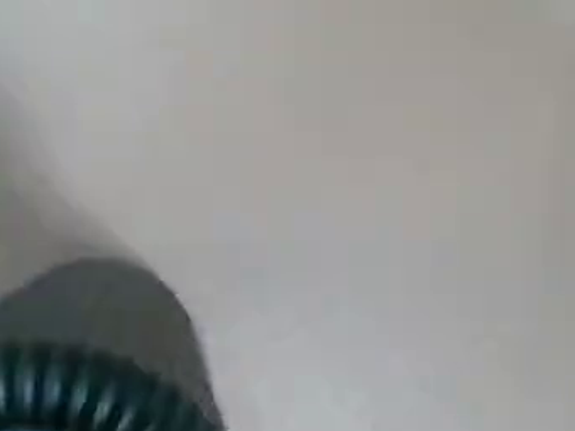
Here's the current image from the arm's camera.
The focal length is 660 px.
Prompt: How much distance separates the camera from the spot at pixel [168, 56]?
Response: around 341 millimeters

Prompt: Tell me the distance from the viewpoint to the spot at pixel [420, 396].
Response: around 355 millimeters

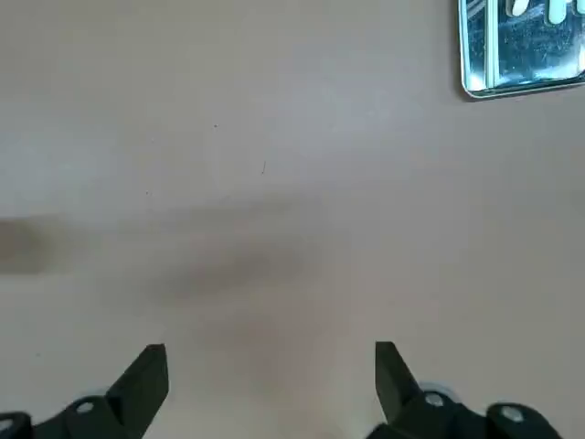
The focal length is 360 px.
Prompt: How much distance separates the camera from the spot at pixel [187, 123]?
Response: around 546 millimeters

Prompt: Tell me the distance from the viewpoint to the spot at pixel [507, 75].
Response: around 517 millimeters

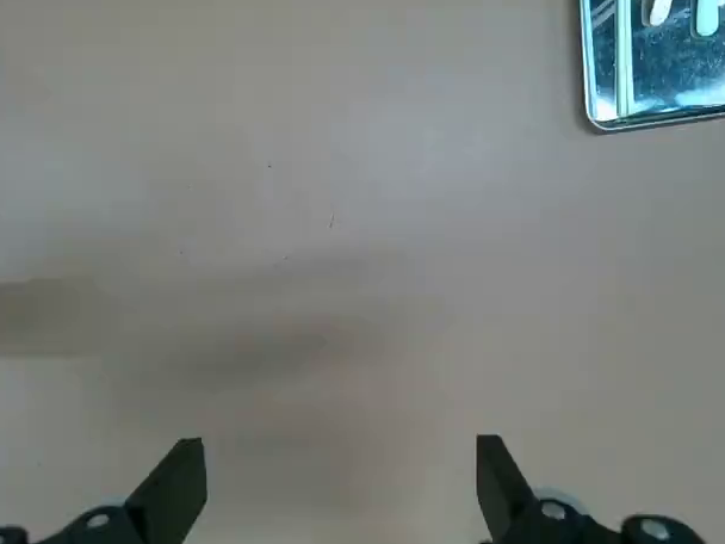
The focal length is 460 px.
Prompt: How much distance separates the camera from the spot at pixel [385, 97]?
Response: around 539 millimeters

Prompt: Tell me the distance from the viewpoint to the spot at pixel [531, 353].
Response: around 578 millimeters

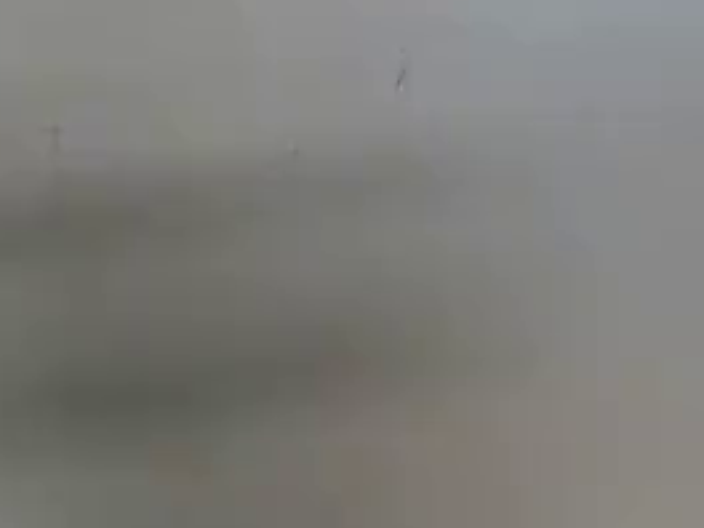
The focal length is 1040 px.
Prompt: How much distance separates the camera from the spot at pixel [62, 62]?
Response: around 575 millimeters

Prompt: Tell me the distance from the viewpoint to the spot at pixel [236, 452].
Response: around 611 millimeters

